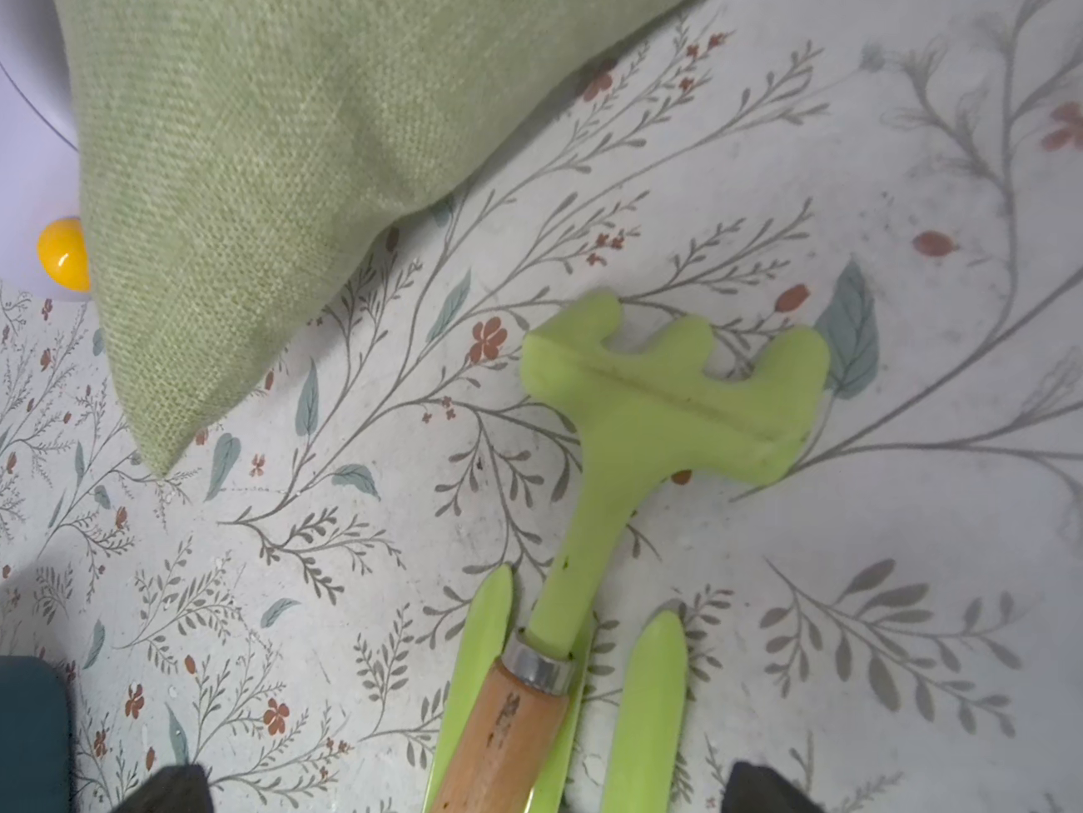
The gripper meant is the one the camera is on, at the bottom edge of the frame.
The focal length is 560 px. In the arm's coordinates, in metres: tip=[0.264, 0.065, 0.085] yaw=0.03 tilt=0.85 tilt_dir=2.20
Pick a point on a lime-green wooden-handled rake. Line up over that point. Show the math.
Lime-green wooden-handled rake: pixel (589, 531)
Going straight down, the gripper lands at: (607, 730)
Error right in the picture ≈ 0.003 m
Error up in the picture ≈ 0.050 m
Picture right, in the arm's axes = (cos(yaw), sin(yaw)) = (cos(0.03), sin(0.03)) = (1.000, 0.030)
Picture up, in the arm's axes = (-sin(yaw), cos(yaw)) = (-0.030, 1.000)
Move = error right × picture right + error up × picture up = 0.003 × (1.000, 0.030) + 0.050 × (-0.030, 1.000) = (0.002, 0.050) m
Target = tip + move = (0.264, 0.065) + (0.002, 0.050) = (0.266, 0.115) m
Length of the move = √(0.002² + 0.050²) = 0.050 m
Lined up before moving (within 0.02 m)? 0.050 ≥ 0.02, so no
